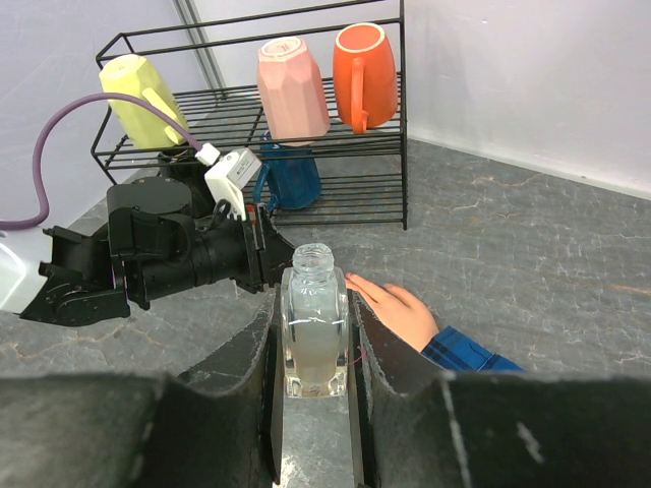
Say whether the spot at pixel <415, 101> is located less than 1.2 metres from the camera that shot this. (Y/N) Y.
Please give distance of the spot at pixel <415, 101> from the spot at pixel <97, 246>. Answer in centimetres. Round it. Close to 55 centimetres.
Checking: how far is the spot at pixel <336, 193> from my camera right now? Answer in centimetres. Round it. About 66 centimetres from the camera.
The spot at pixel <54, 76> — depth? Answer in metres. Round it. The spot at pixel <54, 76> sits about 0.69 metres away.
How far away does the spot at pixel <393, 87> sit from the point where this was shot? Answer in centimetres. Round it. Around 49 centimetres.
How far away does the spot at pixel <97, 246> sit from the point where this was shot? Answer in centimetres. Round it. Around 36 centimetres.
